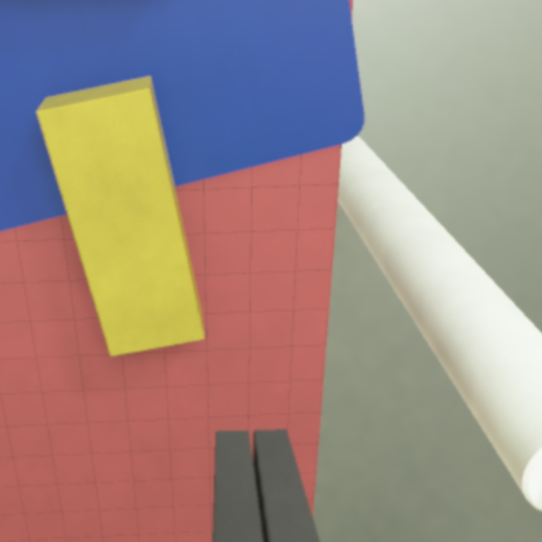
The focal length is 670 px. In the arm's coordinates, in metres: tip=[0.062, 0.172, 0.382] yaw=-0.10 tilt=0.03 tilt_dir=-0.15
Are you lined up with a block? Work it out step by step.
Block: pixel (124, 212)
Spot straight below the gripper: (194, 113)
Error right in the picture ≈ -0.041 m
Error up in the picture ≈ -0.046 m
Picture right, in the arm's axes = (cos(yaw), sin(yaw)) = (cos(-0.10), sin(-0.10)) = (0.995, -0.100)
Picture up, in the arm's axes = (-sin(yaw), cos(yaw)) = (0.100, 0.995)
Move = error right × picture right + error up × picture up = -0.041 × (0.995, -0.100) + (-0.046) × (0.100, 0.995) = (-0.045, -0.042) m
Goal = tip + move = (0.062, 0.172) + (-0.045, -0.042) = (0.017, 0.130) m
Distance to move = √((-0.045)² + (-0.042)²) = 0.062 m
Lined up (within 0.02 m)? 0.062 ≥ 0.02, so no
